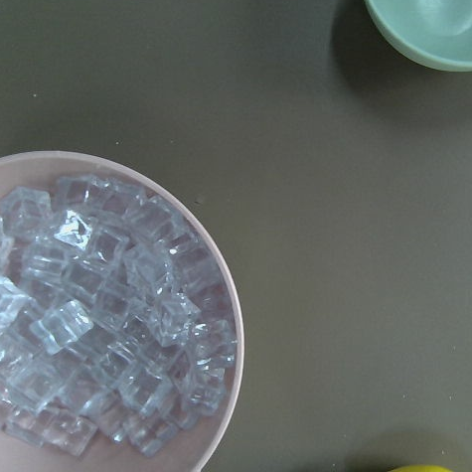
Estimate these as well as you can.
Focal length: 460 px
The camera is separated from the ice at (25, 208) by 27 centimeters.
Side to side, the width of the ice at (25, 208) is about 3 centimeters.
